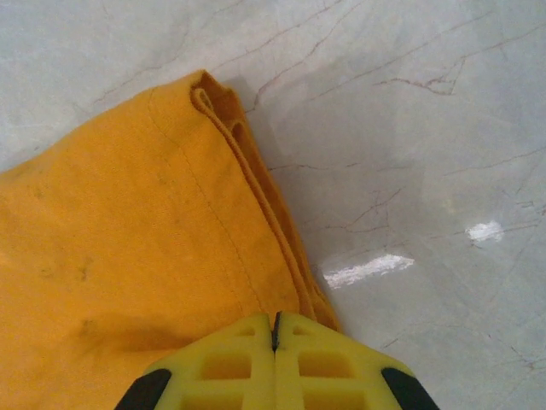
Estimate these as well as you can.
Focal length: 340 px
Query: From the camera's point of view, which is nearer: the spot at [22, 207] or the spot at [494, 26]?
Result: spot at [494, 26]
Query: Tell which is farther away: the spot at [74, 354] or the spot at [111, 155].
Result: spot at [74, 354]
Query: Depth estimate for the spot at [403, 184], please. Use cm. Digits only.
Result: 11
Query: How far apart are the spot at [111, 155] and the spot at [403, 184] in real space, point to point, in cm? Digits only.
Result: 9
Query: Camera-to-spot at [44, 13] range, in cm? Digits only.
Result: 11
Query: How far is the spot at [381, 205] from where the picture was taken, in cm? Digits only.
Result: 11
